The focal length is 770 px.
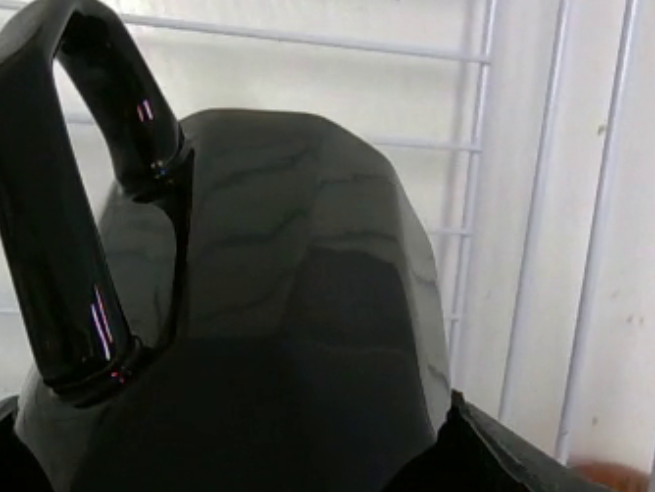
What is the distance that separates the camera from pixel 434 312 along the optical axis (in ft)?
0.474

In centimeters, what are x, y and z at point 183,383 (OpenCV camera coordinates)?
(-2.0, 1.9, 10.7)

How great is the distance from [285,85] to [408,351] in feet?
0.549

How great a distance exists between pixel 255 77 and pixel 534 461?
0.191m

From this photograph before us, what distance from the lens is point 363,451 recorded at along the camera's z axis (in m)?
0.108

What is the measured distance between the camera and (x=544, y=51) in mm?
302

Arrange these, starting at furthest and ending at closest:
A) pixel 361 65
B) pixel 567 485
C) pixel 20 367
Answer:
pixel 361 65 > pixel 20 367 > pixel 567 485

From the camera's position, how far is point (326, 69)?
27.7cm

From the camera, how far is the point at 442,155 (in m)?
0.296

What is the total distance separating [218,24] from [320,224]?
0.148 meters

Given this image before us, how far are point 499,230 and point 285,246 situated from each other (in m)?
0.192

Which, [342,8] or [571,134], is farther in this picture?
[571,134]

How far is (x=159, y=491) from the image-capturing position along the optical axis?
9.7cm

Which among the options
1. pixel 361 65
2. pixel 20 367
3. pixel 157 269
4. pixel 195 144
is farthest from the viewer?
pixel 361 65

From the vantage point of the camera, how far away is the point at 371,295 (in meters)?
0.130

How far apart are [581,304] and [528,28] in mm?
110

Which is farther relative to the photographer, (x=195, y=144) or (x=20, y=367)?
(x=20, y=367)

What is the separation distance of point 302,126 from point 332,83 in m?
0.120

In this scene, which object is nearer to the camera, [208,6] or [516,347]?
[208,6]

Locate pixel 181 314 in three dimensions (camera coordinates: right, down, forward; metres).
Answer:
(-0.022, 0.010, 0.115)

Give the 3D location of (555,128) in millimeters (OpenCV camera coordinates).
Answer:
(87, -44, 309)

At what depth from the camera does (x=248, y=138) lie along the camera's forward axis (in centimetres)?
15.6

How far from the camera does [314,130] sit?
0.533ft
